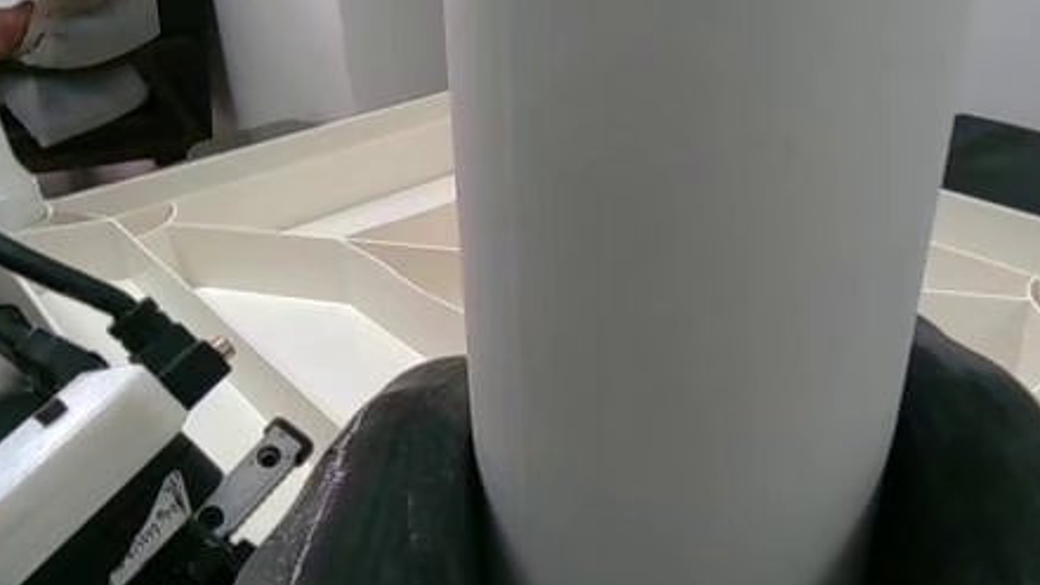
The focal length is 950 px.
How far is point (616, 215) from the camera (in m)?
0.06
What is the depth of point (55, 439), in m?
0.18
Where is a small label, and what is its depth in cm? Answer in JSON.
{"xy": [170, 508], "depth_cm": 20.3}
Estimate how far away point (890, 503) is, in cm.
7.2
